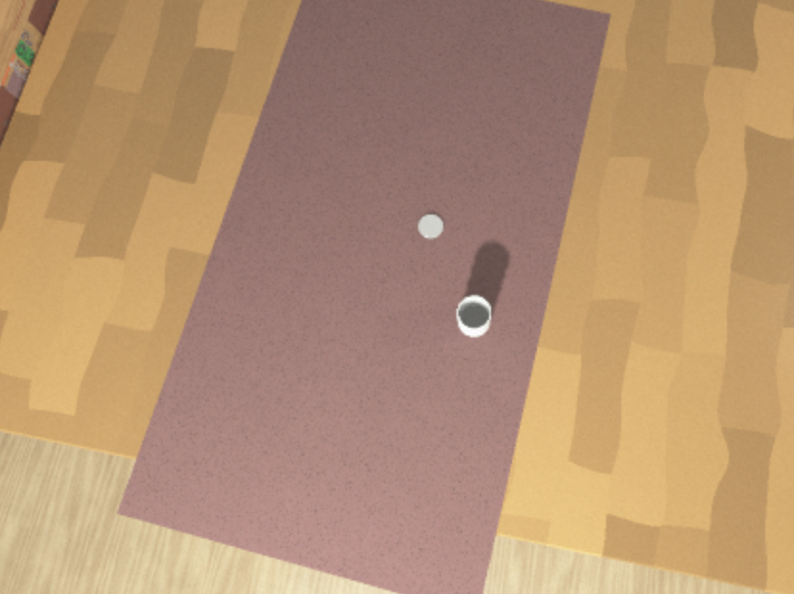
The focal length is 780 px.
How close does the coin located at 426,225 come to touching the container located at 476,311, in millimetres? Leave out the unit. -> 78
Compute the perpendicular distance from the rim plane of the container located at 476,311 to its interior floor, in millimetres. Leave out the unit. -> 37
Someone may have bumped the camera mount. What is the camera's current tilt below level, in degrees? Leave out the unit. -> 77
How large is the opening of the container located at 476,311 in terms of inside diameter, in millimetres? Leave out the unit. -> 30
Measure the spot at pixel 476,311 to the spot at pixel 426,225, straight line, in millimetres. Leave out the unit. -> 103
